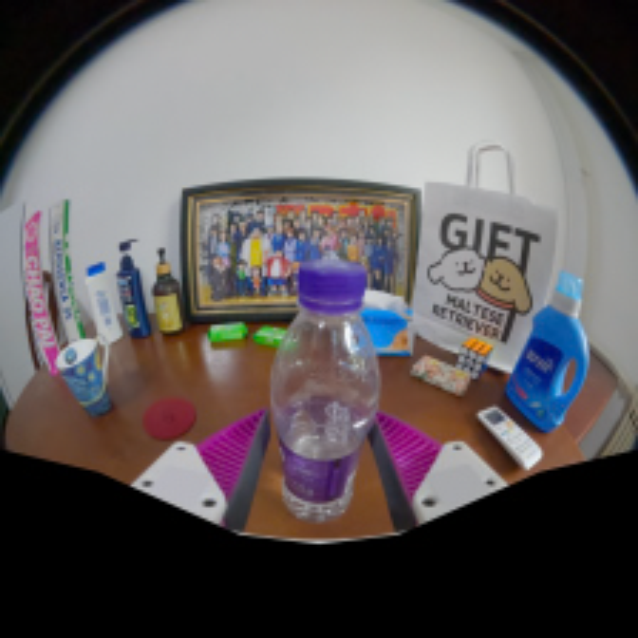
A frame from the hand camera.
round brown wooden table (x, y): column 223, row 383
